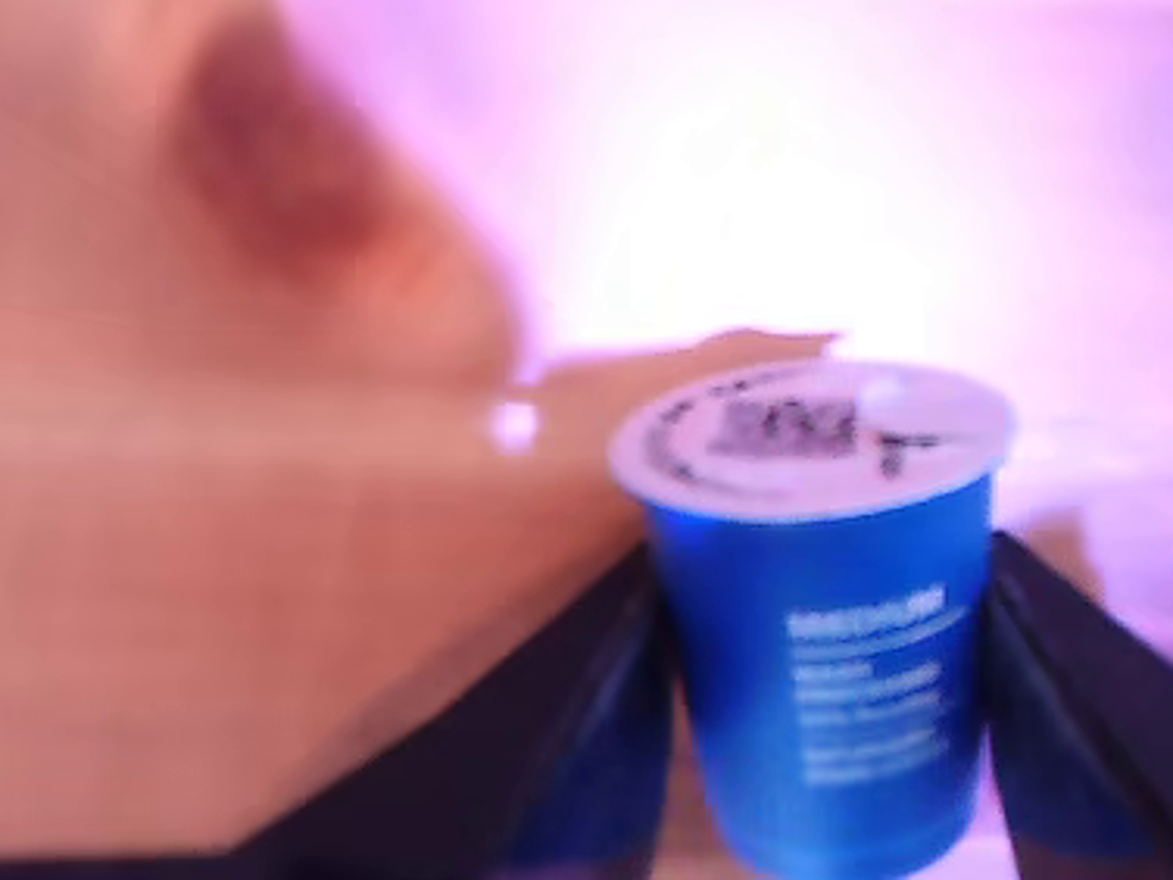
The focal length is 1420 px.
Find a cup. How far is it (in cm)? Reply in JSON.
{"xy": [812, 491], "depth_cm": 10.7}
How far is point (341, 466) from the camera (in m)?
0.14
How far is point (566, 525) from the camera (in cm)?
14.2
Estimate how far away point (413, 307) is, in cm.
13.8
